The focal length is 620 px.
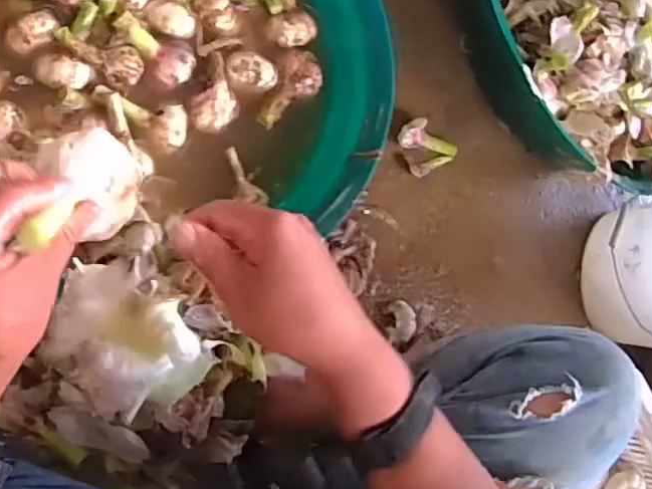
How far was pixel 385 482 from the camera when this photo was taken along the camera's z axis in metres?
0.346

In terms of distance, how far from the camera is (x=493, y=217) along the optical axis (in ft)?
2.980

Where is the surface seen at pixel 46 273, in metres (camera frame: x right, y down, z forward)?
(-0.135, 0.016, 0.279)

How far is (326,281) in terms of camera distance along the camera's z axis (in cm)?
33.5

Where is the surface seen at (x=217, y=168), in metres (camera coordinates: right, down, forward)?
(-0.110, -0.077, 0.619)

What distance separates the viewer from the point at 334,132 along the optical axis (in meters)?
0.666

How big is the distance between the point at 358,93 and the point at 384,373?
0.393m

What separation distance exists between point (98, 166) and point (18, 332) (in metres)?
0.097

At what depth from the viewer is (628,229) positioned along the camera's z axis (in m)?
0.912

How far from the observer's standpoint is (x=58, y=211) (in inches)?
10.92

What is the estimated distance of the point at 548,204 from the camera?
3.197ft

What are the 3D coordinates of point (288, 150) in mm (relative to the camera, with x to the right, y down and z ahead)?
(-39, -100, 656)

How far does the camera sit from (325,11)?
677mm

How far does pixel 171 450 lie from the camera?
574mm
